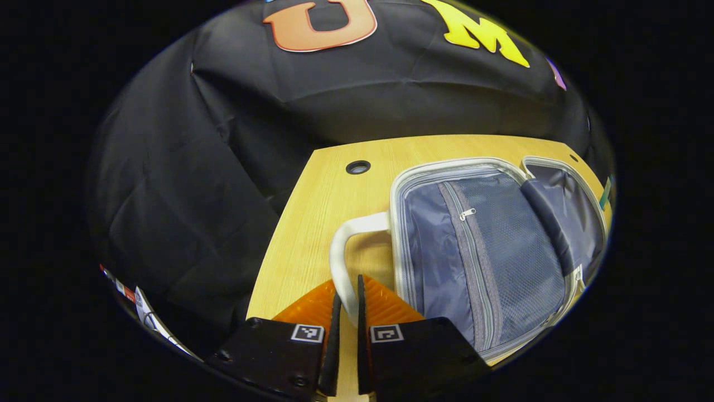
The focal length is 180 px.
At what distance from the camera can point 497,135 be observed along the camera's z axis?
1.189 ft

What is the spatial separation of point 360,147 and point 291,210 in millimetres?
247

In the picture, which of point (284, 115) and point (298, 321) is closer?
point (298, 321)

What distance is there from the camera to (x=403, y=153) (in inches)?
14.02

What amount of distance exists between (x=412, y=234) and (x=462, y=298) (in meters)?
0.096

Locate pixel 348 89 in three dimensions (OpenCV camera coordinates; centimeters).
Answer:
(-1.7, -29.3, 32.6)

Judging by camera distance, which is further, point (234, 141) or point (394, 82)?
point (234, 141)

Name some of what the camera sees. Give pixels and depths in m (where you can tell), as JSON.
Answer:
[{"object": "zipped pocket", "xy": [467, 215]}, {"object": "bench", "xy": [312, 224], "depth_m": 0.246}, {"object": "suitcase", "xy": [485, 252]}]

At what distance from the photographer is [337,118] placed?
1.262 feet

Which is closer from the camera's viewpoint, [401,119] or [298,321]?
[298,321]

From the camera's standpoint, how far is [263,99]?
32.5cm

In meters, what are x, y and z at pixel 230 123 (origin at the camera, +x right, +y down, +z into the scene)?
(-0.343, -0.246, 0.344)

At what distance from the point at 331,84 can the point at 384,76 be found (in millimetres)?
121

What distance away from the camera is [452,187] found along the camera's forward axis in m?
0.206

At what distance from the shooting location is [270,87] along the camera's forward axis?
30.3 centimetres

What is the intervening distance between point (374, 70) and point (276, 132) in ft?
1.010

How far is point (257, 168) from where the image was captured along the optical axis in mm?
463

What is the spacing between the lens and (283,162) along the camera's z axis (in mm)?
481
